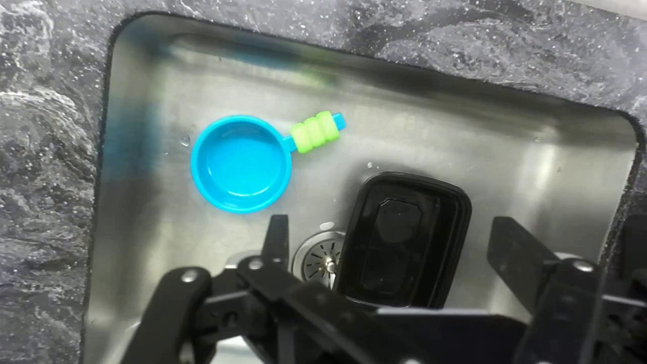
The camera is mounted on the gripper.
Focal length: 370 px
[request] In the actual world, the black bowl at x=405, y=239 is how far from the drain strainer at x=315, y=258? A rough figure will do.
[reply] Approximately 13 centimetres
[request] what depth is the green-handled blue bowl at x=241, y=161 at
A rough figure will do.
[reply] Approximately 47 centimetres
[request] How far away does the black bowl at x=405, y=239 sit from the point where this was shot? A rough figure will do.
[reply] Approximately 53 centimetres
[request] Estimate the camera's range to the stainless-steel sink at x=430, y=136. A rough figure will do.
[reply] Approximately 50 centimetres
